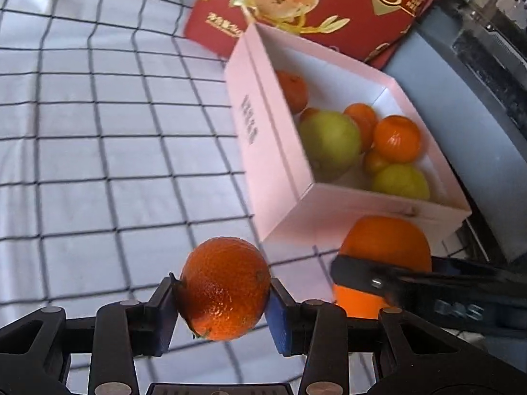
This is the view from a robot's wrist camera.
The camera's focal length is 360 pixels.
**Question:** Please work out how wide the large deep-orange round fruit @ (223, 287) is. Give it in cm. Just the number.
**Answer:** 3.4

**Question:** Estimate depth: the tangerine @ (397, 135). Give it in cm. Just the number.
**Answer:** 29.3

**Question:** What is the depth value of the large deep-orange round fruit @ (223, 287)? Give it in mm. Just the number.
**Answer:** 127

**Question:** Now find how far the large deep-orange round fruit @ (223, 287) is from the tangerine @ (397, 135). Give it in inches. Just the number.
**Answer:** 9.7

